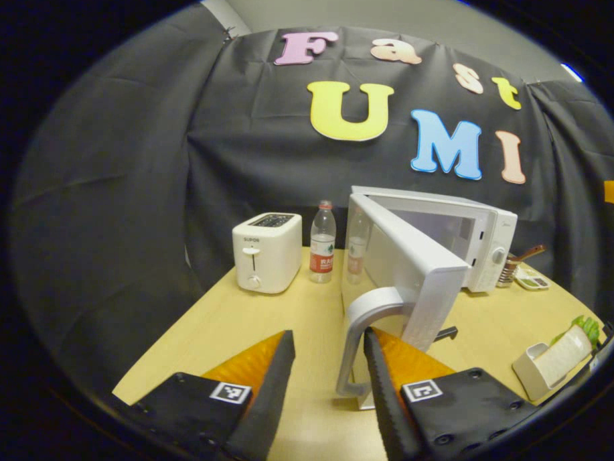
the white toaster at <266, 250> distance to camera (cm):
47.2
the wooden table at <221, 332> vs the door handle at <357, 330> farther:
wooden table
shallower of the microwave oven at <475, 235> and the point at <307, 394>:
point at <307, 394>
